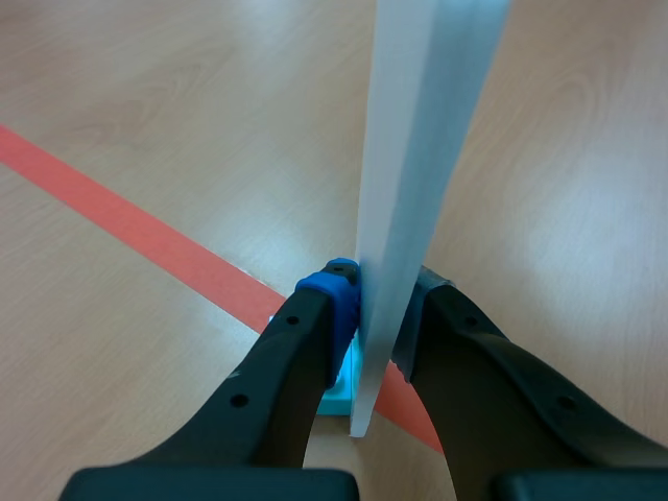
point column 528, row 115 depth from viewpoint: 24.7 cm
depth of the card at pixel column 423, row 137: 5.5 cm
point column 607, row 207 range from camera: 20.5 cm
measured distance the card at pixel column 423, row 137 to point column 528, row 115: 22.9 cm
